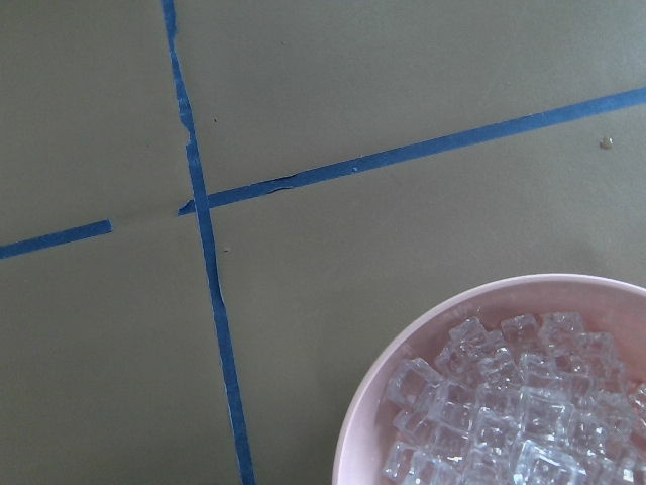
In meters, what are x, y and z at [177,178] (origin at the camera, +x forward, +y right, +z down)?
(0.347, -0.109, -0.047)

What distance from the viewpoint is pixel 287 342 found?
12.76 inches

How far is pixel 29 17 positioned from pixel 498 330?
42.7cm

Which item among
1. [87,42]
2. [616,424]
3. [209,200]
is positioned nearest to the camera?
[616,424]

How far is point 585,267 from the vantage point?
300 millimetres

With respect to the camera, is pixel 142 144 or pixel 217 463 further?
pixel 142 144

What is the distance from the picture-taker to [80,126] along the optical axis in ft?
1.189

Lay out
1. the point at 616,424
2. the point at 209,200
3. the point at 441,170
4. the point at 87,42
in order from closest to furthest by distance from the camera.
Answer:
1. the point at 616,424
2. the point at 441,170
3. the point at 209,200
4. the point at 87,42

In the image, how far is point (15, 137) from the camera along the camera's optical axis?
370 millimetres

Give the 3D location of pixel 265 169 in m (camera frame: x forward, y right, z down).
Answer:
(0.337, -0.042, -0.052)

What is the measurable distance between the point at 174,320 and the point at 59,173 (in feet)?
0.488

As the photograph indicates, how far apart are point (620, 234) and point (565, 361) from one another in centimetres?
9.8

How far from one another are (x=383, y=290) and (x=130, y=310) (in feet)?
0.607

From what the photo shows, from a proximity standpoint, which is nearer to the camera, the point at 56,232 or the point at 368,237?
the point at 368,237

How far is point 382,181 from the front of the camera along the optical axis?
32.4cm

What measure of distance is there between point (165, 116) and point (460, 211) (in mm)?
228

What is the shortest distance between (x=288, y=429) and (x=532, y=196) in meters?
0.227

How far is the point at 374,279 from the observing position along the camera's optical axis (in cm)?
31.9

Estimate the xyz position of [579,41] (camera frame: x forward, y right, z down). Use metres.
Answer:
(0.312, 0.172, -0.134)

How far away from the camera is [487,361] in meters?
0.265

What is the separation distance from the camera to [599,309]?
238 mm

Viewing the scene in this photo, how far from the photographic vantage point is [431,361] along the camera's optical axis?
0.898 ft
